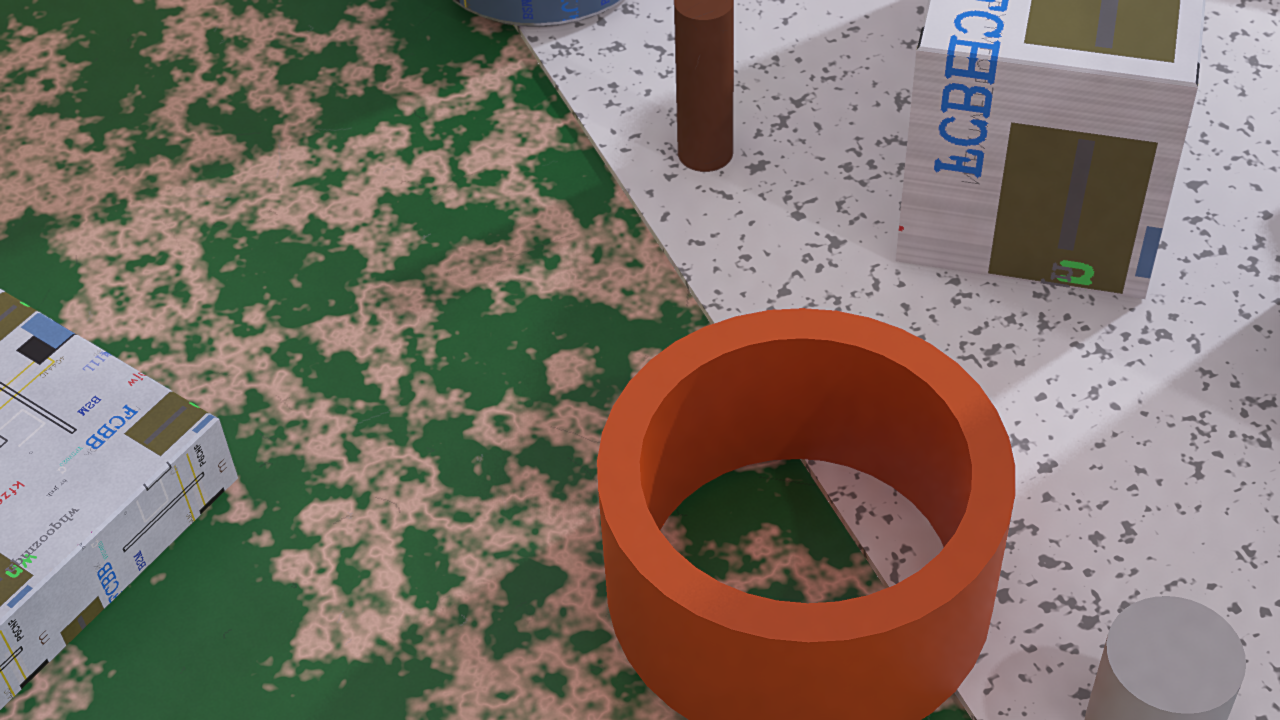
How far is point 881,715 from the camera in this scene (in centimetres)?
43.8

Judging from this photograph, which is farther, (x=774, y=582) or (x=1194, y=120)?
(x=1194, y=120)

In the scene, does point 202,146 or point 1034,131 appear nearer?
point 1034,131

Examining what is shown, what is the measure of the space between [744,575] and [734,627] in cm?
7.0

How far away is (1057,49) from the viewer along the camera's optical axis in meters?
0.48

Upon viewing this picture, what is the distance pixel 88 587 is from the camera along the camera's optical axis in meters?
0.47

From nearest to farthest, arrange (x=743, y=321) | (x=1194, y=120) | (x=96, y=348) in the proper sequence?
1. (x=743, y=321)
2. (x=96, y=348)
3. (x=1194, y=120)

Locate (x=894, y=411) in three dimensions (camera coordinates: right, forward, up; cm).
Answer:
(6.3, 47.2, -1.3)

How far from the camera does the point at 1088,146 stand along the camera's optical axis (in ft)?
1.62

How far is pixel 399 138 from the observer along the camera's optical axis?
0.59m

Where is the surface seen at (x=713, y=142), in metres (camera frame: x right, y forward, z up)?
(0.022, 0.562, 0.064)

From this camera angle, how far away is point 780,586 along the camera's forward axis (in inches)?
18.84

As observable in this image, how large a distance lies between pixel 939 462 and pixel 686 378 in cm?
6.5

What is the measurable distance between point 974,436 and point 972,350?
0.273ft

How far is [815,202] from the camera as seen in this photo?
1.842ft

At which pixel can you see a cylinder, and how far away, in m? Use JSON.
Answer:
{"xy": [704, 82], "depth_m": 0.544}

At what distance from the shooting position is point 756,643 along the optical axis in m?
0.41

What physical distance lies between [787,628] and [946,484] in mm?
75
